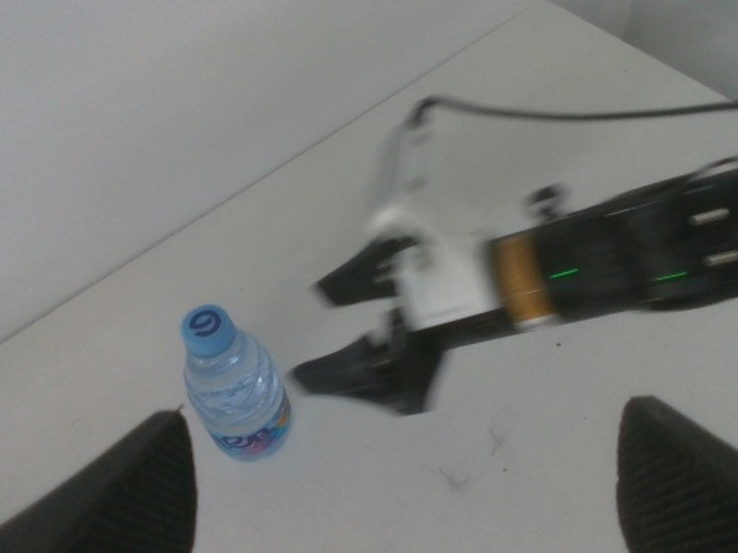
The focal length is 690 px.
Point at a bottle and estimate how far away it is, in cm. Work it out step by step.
Position in the image: (237, 394)
Endpoints: (190, 401), (271, 363)
Size in pixels = sqrt((271 - 190)^2 + (401 - 363)^2) = 89 px
Actual size ≈ 6.0 cm
Depth = focal length * actual size / size in pixels = 690 * 6.0 / 89 = 46.5 cm
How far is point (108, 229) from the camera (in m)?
0.646
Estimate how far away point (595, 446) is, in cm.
54.7
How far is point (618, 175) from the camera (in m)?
0.698
